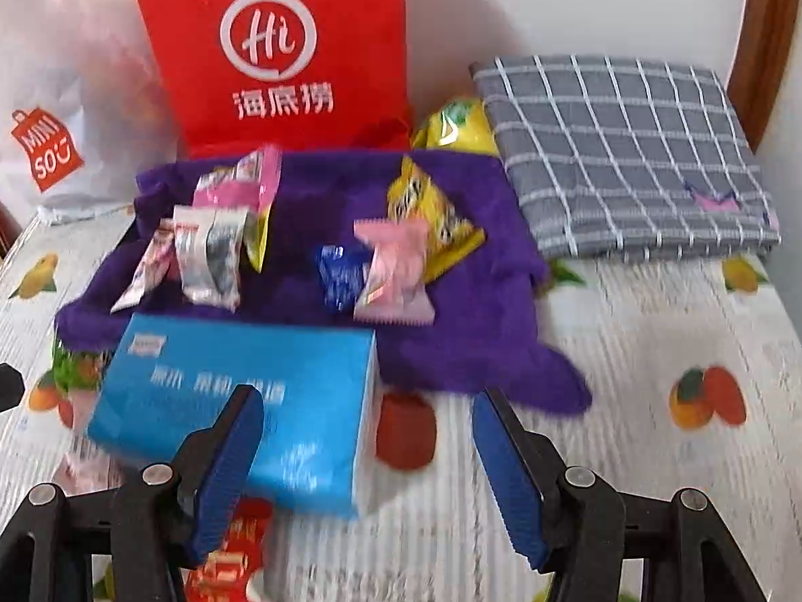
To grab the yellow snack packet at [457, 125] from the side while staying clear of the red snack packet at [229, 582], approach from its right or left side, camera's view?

right

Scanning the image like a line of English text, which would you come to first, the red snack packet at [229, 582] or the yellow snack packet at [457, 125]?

the red snack packet

